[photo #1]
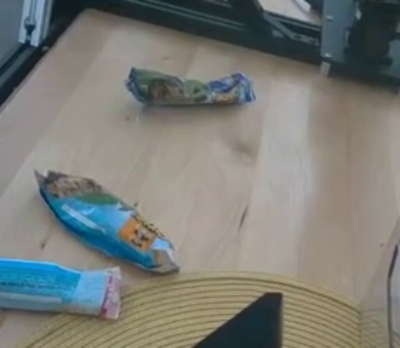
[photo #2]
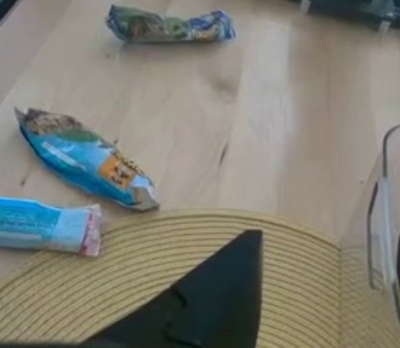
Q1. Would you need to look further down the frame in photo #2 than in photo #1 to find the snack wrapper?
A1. no

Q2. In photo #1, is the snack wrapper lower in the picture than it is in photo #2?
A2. yes

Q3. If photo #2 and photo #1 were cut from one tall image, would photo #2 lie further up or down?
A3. down

